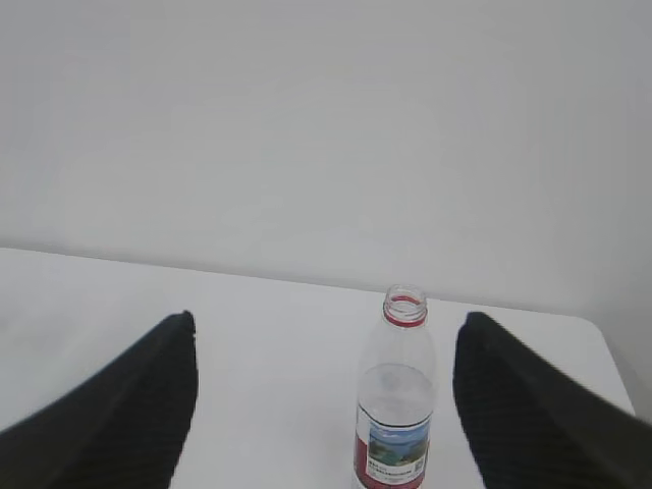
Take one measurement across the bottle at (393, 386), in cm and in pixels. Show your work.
Physical span ≈ 5.8 cm
Edges: (358, 385), (435, 389)
Span in the image = √((435 - 358)² + (389 - 385)²) = 77 px
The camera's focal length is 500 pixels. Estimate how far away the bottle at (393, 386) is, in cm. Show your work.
Distance from the camera = focal length · physical span / span in the image = 500 · 5.8 / 77 = 37.7 cm
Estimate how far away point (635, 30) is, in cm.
49.4
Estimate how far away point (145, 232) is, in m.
0.751
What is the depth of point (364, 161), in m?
0.622
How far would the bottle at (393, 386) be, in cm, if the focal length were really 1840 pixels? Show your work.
Distance from the camera = focal length · physical span / span in the image = 1840 · 5.8 / 77 = 138.6 cm
